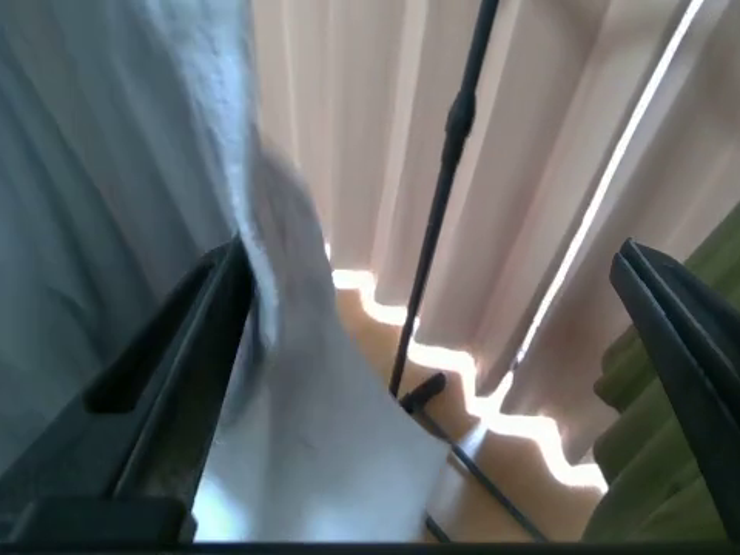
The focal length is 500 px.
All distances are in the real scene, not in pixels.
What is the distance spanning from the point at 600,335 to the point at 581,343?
5.0 cm

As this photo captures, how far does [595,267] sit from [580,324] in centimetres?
13.2

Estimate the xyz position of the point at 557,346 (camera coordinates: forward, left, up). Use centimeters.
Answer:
(96.8, -37.2, -13.6)

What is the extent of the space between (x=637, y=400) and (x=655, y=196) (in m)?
0.30

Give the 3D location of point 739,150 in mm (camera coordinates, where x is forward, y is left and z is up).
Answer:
(587, -459, 158)

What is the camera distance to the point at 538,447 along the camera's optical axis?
1.09 metres

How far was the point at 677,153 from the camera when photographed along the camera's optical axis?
64.3 cm

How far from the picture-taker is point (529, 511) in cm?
100.7

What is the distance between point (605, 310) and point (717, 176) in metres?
0.30

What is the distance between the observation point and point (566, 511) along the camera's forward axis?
39.60 inches

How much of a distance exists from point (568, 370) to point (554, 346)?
0.194ft

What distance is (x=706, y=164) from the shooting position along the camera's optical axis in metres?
0.62

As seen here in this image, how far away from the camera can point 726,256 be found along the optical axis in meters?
0.48

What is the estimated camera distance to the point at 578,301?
34.56 inches

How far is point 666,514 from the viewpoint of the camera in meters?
0.38

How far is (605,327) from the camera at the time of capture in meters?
0.86

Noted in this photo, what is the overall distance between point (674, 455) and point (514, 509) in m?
0.63

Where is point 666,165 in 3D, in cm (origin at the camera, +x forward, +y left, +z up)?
(66.1, -41.0, 15.4)
